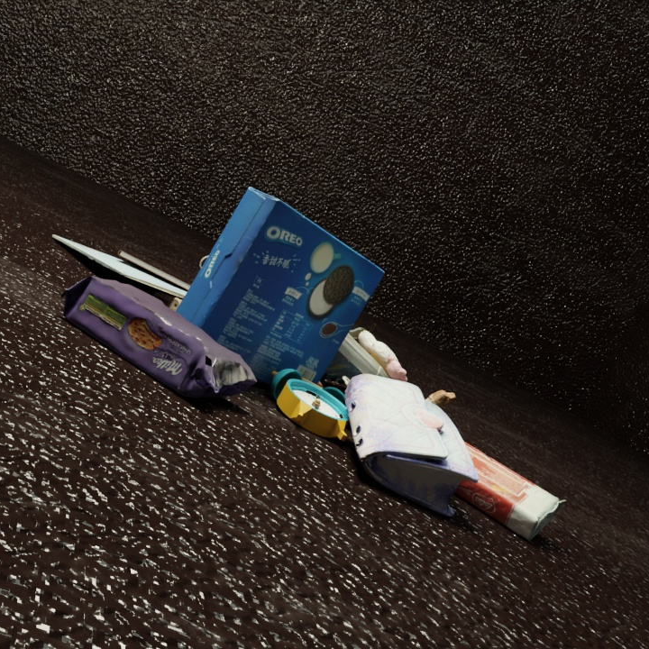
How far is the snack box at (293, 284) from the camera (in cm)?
99.4
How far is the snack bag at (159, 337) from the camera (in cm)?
86.1
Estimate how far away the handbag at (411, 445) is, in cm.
89.6
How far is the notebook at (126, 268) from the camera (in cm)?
128.5
